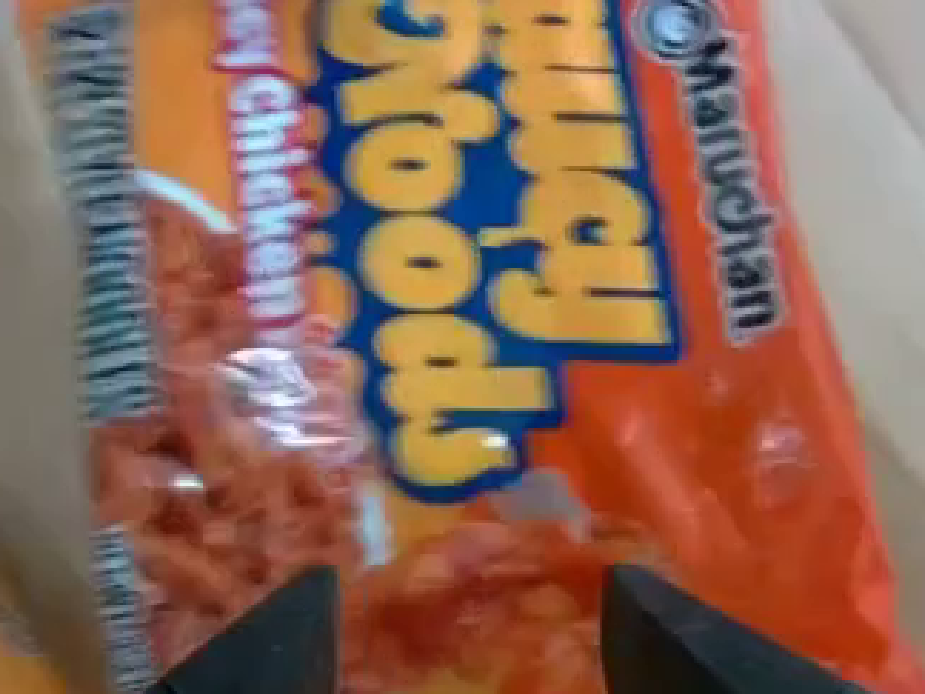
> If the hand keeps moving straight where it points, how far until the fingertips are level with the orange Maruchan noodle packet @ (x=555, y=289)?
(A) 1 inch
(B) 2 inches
(A)
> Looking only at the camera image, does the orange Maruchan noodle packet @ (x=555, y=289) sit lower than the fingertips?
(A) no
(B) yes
(A)
